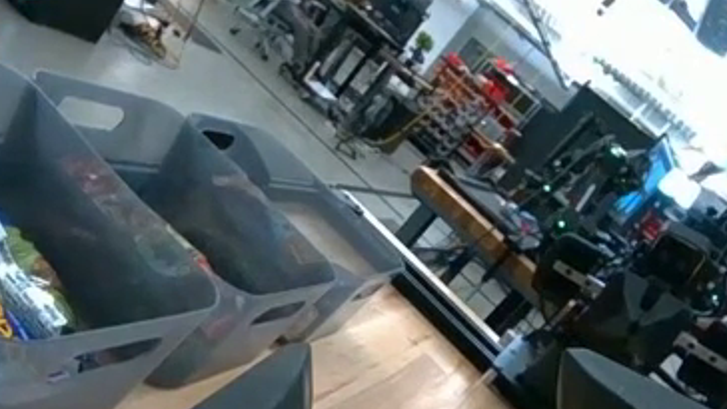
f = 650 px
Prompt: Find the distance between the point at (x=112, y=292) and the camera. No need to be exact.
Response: Around 36 centimetres

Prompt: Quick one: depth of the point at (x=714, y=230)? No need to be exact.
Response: Around 62 centimetres

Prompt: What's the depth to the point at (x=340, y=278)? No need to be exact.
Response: Around 47 centimetres

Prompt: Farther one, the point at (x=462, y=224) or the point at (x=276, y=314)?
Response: The point at (x=462, y=224)

